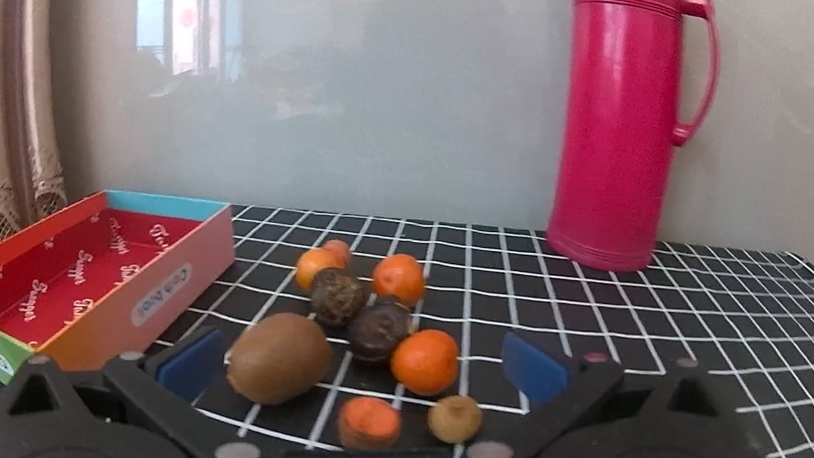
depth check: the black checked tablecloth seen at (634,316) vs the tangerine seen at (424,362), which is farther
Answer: black checked tablecloth
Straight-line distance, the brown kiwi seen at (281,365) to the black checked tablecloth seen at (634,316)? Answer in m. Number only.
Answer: 0.300
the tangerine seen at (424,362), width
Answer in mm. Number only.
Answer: 40
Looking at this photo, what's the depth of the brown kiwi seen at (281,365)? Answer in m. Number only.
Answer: 0.220
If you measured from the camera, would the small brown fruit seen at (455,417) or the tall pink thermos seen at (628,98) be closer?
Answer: small brown fruit
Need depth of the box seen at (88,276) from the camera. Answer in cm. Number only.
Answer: 34.5
